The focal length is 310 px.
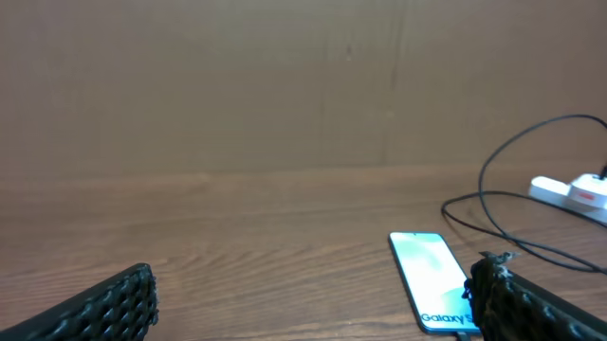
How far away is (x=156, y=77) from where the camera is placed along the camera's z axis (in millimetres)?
533

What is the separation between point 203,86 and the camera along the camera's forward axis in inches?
21.78

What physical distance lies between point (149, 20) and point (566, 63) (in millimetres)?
837

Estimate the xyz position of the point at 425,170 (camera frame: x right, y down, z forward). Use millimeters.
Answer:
(258, -1, 656)

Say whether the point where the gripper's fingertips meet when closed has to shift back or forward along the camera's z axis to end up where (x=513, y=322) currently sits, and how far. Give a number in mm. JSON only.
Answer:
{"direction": "back", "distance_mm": 21}

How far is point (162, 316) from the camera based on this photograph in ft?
1.014

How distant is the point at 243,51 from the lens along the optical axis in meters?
0.542

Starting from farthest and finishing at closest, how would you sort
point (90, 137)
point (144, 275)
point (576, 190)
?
point (90, 137)
point (576, 190)
point (144, 275)

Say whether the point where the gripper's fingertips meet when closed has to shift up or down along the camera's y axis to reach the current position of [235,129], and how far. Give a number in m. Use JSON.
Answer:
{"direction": "up", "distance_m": 0.115}

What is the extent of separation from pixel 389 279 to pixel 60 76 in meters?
0.601

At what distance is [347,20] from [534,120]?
0.504 metres

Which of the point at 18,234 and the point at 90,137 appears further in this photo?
the point at 90,137

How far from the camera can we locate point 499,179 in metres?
0.628

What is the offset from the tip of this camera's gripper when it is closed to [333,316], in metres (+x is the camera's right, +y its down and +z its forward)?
(0.031, 0.116, 0.221)

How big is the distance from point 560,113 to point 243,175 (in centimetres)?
73.6

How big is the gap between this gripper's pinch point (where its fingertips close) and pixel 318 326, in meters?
0.244

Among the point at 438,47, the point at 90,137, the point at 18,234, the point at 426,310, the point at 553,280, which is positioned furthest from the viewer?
the point at 438,47

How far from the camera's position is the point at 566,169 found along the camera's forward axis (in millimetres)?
685

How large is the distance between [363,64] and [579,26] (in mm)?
465

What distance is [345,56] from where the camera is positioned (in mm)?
576

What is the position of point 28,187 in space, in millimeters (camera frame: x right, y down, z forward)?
(-487, 28, 540)

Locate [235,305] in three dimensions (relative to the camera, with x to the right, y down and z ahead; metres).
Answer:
(-0.073, 0.142, 0.325)

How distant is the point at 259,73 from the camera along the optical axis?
561 mm

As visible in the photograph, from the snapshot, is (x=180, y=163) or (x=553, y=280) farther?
(x=180, y=163)

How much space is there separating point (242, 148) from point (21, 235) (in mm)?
355

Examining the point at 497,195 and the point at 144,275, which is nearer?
the point at 144,275

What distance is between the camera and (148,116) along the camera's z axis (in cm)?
55.8
